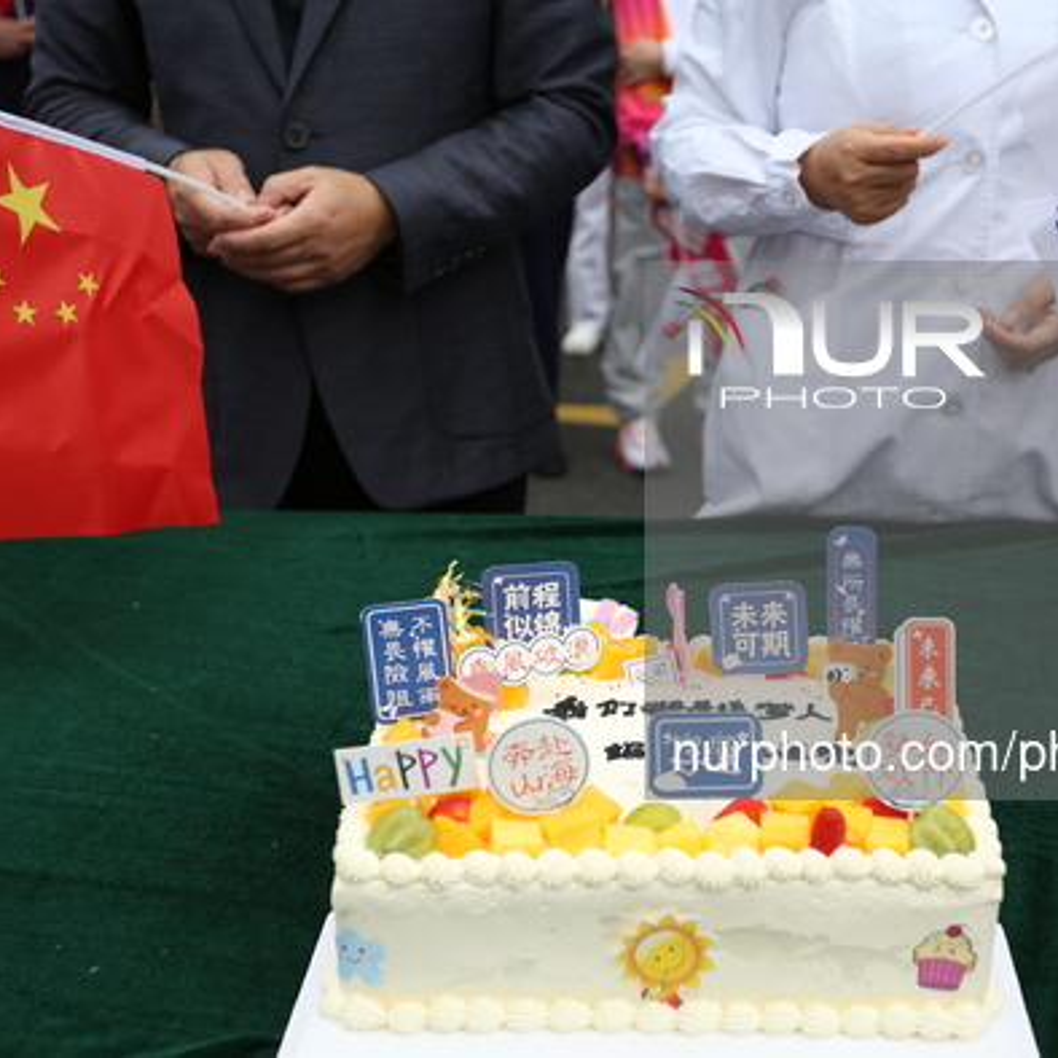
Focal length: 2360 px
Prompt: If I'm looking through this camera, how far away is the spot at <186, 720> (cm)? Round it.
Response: ~184 cm

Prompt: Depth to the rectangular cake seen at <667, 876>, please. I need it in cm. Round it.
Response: ~149 cm

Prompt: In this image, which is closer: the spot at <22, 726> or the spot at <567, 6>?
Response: the spot at <22, 726>

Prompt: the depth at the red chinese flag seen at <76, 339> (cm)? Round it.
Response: ~175 cm

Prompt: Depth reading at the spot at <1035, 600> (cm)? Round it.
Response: ~204 cm

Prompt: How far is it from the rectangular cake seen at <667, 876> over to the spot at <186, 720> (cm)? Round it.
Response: ~51 cm

